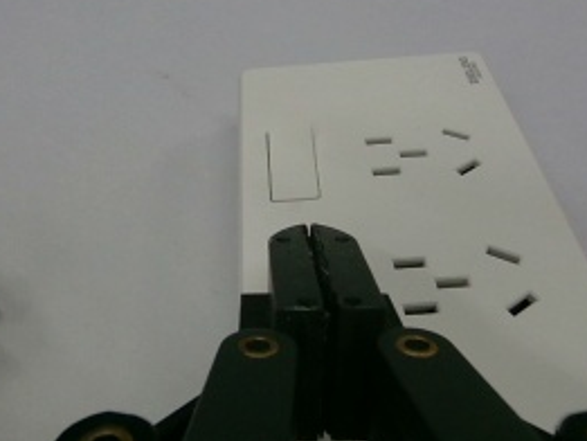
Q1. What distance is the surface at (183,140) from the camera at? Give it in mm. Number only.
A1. 188

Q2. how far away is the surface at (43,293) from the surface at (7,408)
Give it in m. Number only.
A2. 0.035

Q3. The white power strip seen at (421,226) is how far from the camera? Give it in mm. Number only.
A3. 129

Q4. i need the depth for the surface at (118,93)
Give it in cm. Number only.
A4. 20.9

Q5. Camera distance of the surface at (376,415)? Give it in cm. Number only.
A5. 7.2

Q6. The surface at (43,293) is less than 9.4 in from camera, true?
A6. yep

